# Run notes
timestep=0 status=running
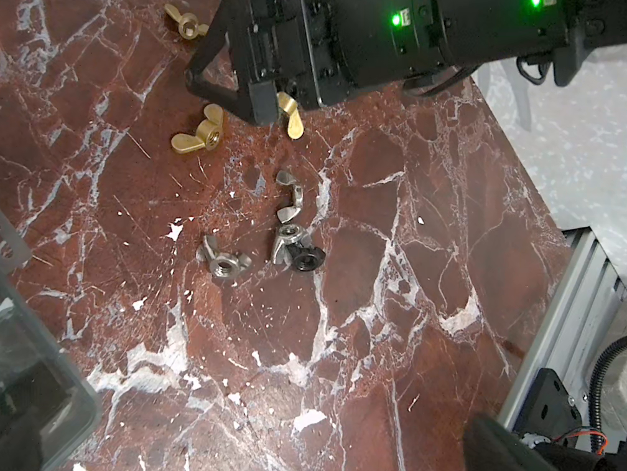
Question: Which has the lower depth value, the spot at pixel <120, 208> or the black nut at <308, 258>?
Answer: The spot at pixel <120, 208>.

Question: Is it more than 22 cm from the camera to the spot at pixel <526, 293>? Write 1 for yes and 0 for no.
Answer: 1

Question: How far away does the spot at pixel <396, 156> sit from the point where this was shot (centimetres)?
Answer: 41.6 cm.

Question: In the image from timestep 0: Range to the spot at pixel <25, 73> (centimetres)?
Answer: 23.0 cm.

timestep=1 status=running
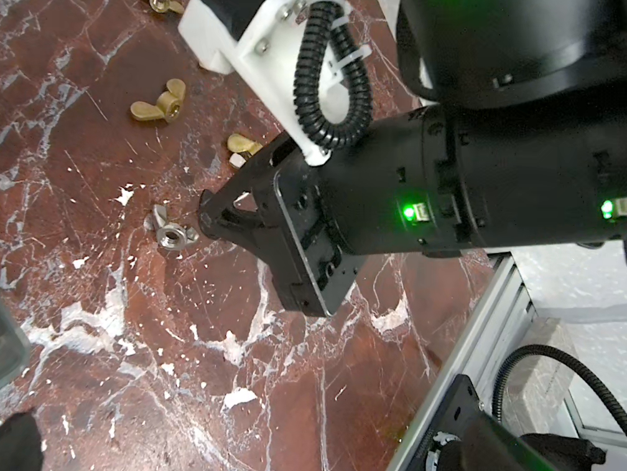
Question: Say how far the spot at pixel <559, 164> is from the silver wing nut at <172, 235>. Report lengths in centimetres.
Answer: 22.4 cm.

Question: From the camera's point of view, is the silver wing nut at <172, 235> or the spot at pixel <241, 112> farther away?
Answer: The spot at pixel <241, 112>.

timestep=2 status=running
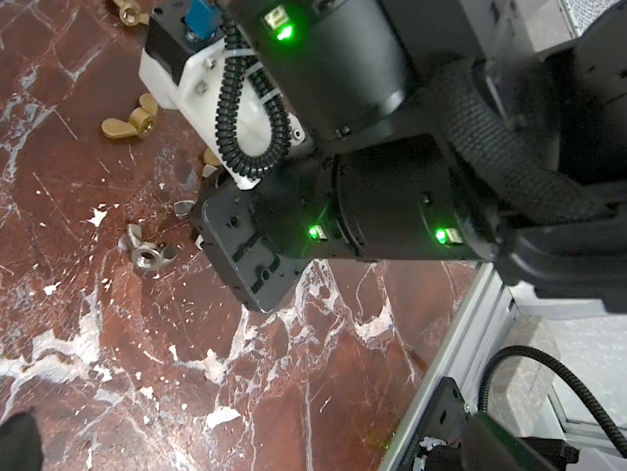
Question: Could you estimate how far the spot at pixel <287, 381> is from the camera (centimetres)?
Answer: 35.2 cm.

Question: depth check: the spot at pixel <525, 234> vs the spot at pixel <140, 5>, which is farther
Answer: The spot at pixel <140, 5>.

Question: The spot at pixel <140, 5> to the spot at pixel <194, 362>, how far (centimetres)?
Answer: 25.5 cm.

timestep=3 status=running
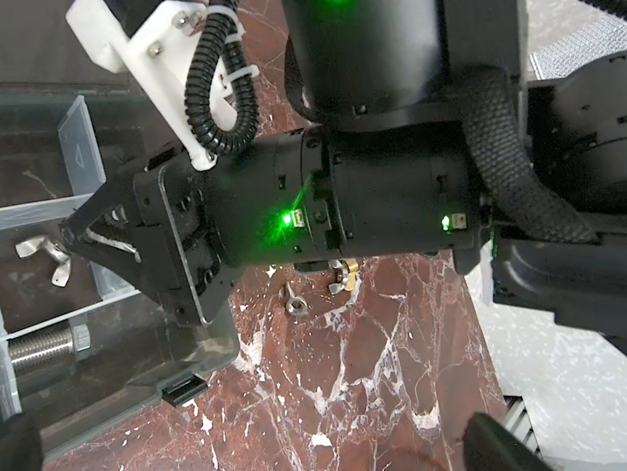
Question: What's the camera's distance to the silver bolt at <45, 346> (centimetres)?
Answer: 24.6 cm.

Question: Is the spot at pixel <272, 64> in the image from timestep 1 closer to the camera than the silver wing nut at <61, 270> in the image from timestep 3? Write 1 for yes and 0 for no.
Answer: 1

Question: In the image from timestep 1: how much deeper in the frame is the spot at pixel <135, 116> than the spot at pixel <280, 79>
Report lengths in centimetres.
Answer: 10.3 cm.

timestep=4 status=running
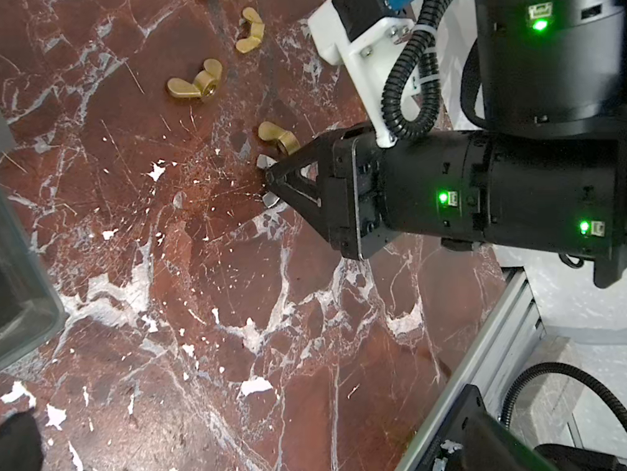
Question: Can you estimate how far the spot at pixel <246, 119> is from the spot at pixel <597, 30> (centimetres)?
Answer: 22.4 cm.

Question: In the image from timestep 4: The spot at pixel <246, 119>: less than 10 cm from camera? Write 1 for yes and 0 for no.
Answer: 0

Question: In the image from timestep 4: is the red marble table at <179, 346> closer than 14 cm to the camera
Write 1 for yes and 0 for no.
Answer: 0

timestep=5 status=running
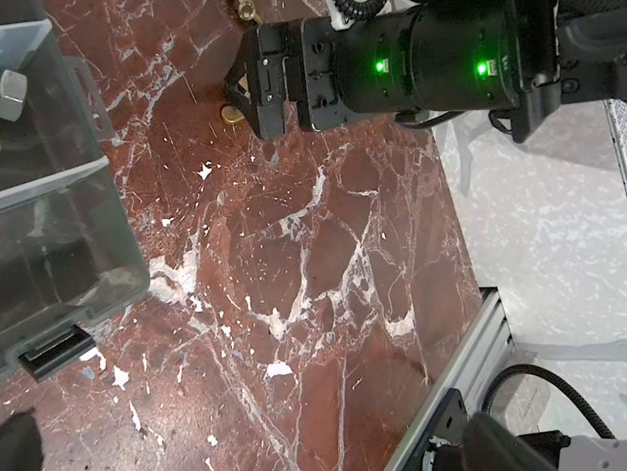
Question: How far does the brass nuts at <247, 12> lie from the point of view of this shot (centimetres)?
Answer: 34.7 cm.

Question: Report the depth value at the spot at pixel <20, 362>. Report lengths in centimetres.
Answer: 16.8 cm.

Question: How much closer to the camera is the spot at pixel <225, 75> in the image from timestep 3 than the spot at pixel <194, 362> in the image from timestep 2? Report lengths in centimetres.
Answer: 11.7 cm.

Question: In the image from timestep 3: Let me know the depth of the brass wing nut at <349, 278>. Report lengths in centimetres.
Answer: 49.6 cm.

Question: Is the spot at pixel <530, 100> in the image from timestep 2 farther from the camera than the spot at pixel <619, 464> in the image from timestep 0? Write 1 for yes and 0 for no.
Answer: 0

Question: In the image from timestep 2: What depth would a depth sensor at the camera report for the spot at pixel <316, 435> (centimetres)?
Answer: 36.6 cm.

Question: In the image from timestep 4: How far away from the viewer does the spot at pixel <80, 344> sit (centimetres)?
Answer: 22.4 cm.

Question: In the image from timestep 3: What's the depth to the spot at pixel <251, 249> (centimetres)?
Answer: 18.1 cm.

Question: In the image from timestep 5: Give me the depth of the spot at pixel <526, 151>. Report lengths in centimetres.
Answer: 61.4 cm.

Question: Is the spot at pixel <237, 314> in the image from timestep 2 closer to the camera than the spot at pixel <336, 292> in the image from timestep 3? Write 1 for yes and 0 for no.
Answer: 1

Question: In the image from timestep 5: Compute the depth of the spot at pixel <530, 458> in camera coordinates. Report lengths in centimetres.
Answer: 8.8 cm.

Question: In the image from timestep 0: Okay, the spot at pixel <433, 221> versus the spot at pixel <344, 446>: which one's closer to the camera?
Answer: The spot at pixel <344, 446>.

